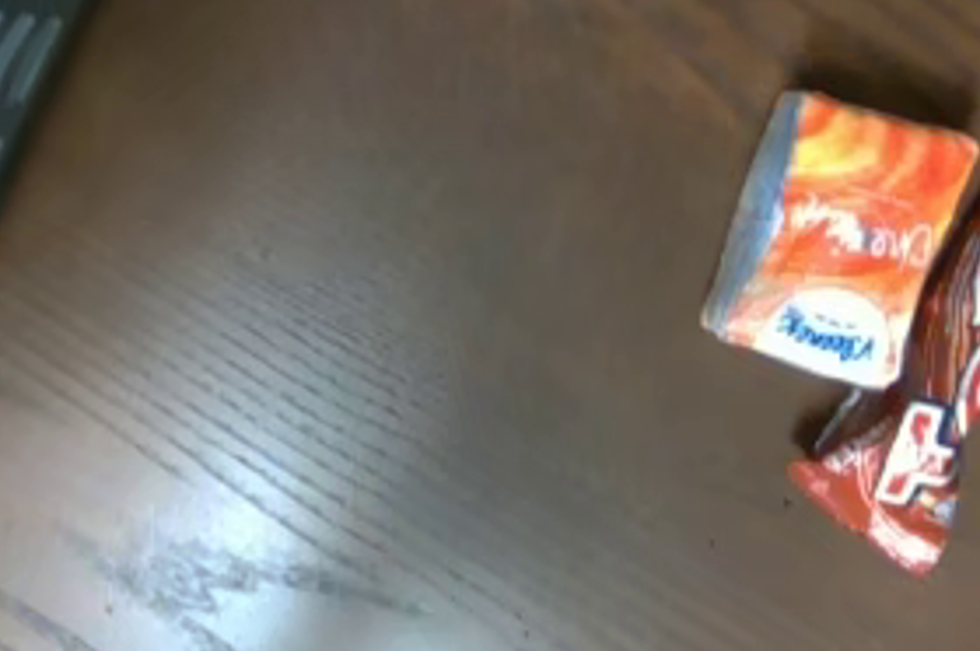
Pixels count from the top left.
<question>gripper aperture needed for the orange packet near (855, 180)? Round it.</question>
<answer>6 centimeters</answer>
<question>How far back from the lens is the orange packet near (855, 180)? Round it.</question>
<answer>31 centimeters</answer>
